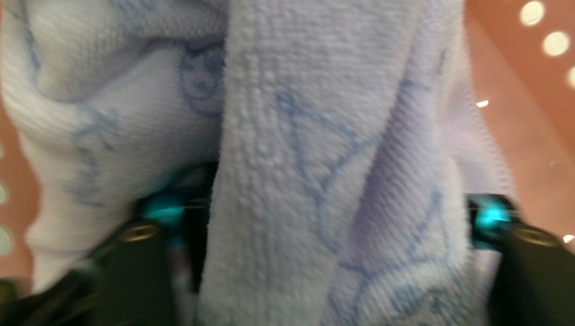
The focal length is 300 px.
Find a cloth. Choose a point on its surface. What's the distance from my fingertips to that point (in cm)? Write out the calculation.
Where the fingertips would meet: pixel (312, 182), depth ≈ 11.4 cm
Cloth: pixel (346, 262), depth ≈ 6.7 cm
Ahead = object depth − fingertip depth = 6.7 − 11.4 = -4.7 cm
Right of the fingertips ≈ 0.4 cm
Down from the fingertips ≈ 1.5 cm
Total distance = √(ahead² + right² + down²) = √((-4.7)² + 0.4² + 1.5²) = 4.9 cm
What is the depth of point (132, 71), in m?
0.070
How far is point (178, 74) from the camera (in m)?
0.071
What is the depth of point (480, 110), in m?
0.121
